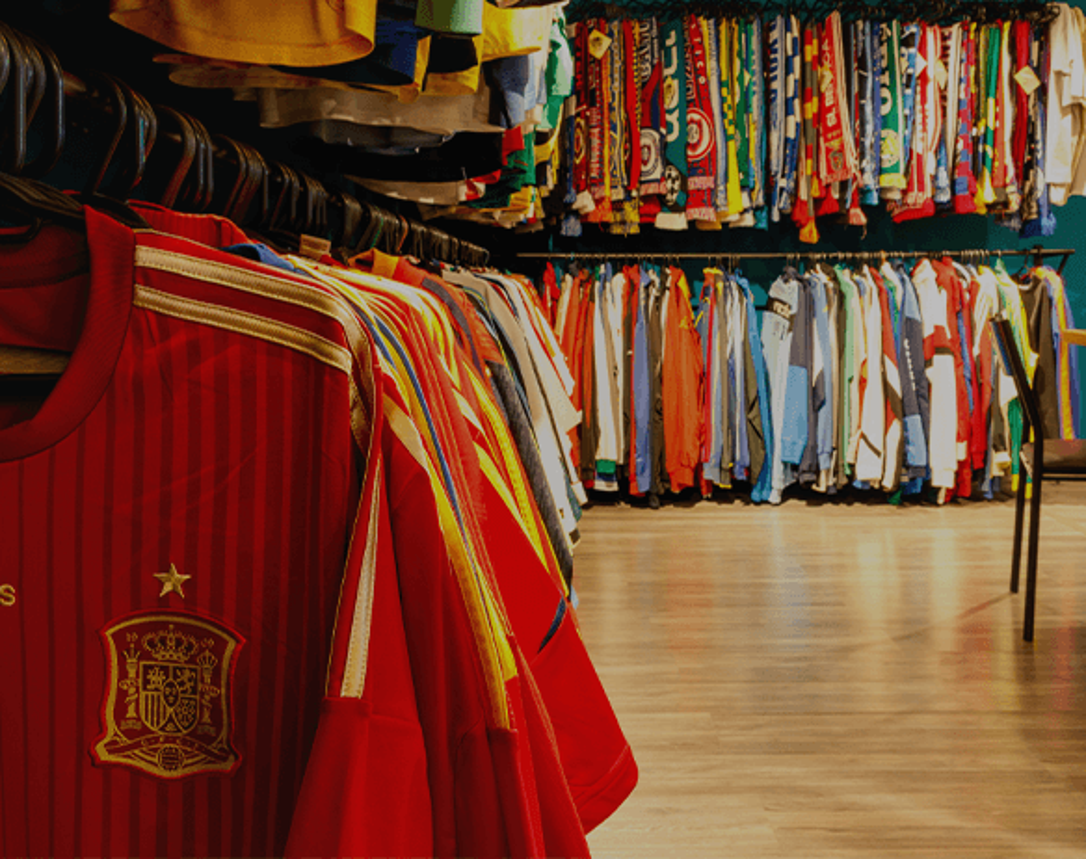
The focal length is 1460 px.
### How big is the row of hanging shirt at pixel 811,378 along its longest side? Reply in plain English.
1.63 m end to end.

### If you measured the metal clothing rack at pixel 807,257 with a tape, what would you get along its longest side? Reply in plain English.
It's about 1.87 m long.

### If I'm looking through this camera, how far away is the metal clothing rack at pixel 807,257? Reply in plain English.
It's roughly 5.01 m from the lens.

